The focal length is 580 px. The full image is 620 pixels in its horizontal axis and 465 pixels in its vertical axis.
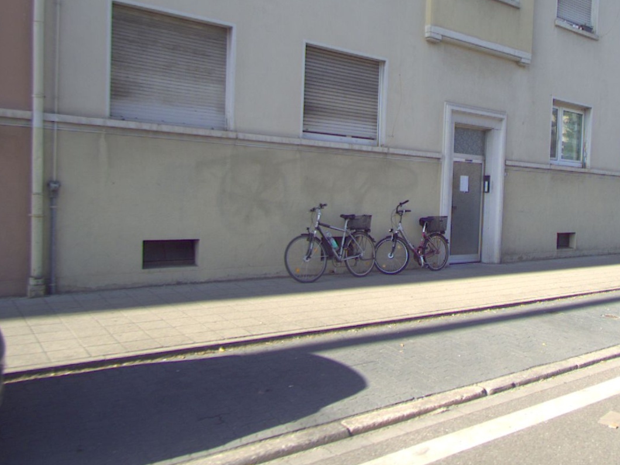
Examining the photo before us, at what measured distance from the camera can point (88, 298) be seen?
7.02 metres

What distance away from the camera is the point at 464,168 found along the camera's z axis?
12.3 meters

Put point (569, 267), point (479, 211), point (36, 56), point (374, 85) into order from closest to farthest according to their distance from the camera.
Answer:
1. point (36, 56)
2. point (374, 85)
3. point (569, 267)
4. point (479, 211)

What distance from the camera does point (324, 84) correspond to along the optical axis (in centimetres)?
932

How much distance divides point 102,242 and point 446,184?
6095 mm

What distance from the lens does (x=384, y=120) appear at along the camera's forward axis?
989 centimetres

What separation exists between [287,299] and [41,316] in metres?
2.65

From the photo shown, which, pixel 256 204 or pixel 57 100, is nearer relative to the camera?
pixel 57 100

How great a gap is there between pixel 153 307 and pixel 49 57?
10.2 ft

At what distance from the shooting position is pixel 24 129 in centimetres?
705

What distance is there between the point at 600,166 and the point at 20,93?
12.2 m

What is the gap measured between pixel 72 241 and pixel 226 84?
2901mm

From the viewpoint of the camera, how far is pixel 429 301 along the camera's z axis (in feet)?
24.8

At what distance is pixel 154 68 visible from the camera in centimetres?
791

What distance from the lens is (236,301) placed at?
712 centimetres

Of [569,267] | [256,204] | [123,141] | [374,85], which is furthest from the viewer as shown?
[569,267]

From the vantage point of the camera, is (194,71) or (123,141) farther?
(194,71)

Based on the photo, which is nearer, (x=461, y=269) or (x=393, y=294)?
(x=393, y=294)

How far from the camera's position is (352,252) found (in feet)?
31.1

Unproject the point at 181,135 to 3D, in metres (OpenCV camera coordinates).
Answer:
(-1.71, -1.26, 8.00)

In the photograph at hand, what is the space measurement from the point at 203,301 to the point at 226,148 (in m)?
2.33

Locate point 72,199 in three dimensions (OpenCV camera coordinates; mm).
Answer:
(-2855, -388, 7409)

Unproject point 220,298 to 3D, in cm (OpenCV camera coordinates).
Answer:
(-106, 77, 721)
